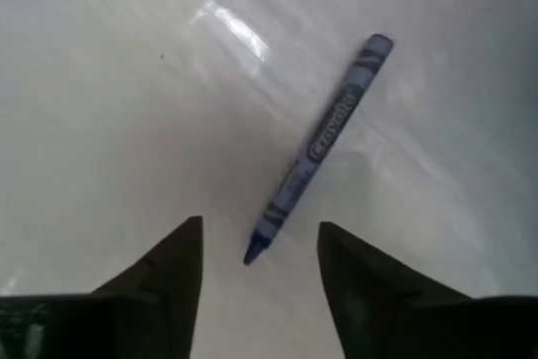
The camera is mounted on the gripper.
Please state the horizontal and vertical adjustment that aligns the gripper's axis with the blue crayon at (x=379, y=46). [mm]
Right by 37 mm, up by 60 mm.

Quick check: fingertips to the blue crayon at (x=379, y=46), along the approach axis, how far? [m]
0.017 m.

